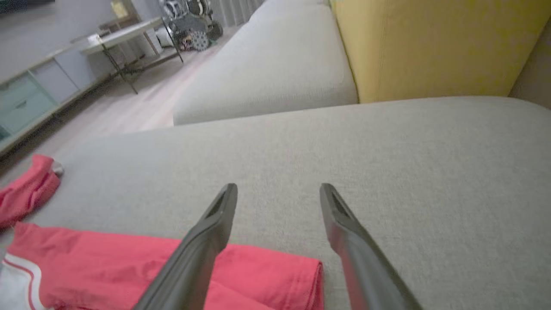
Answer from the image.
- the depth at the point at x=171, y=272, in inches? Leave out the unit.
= 2.7
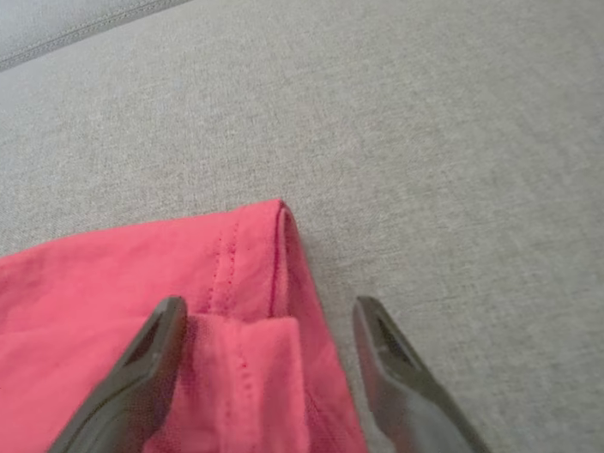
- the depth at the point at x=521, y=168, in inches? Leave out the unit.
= 6.0
